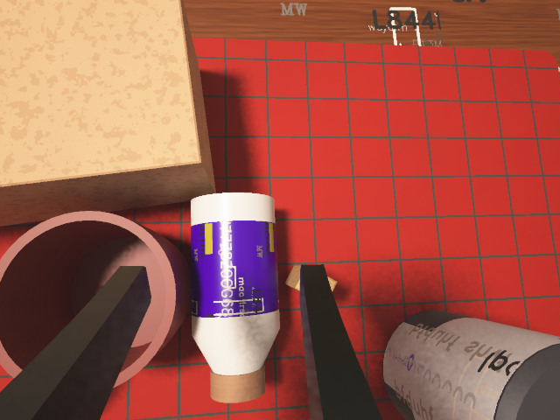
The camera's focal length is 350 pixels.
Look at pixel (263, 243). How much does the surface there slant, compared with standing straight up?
About 47°
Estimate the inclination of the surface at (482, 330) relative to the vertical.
About 0°
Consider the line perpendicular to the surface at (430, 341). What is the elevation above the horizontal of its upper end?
About 0°
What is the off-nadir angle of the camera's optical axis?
About 11°
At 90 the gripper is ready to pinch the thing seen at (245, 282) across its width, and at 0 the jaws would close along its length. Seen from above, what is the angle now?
About 88°
